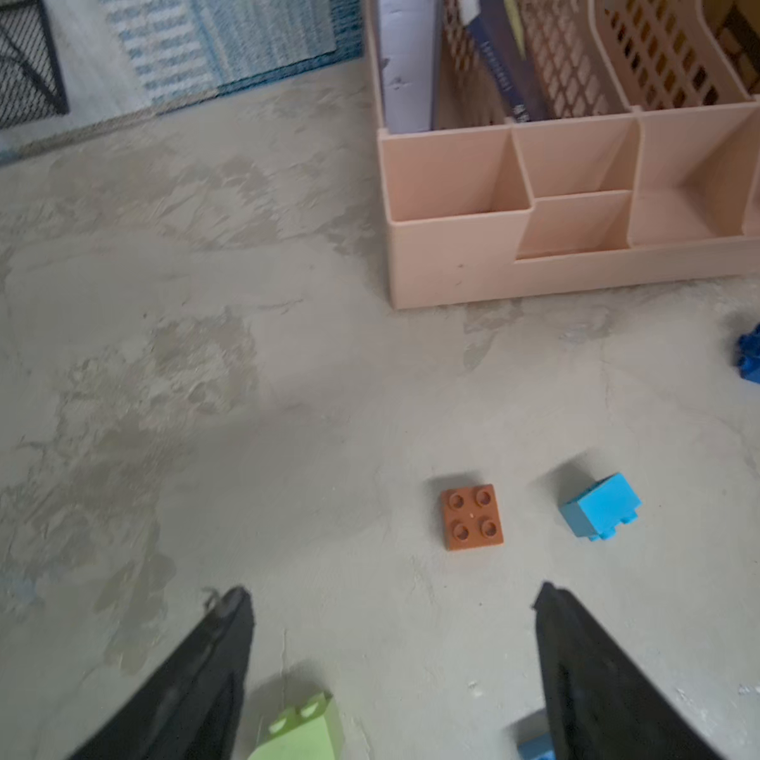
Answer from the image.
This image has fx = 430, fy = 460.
Would a sideways shift to the camera's right take the gripper toward or away from the light blue brick seen at (601, 505)?
=> toward
Trimming a strip off just one side edge, which side, left or right, would you crop to cut out the brown brick seen at (472, 516) but keep the light blue brick seen at (601, 505)?
=> left
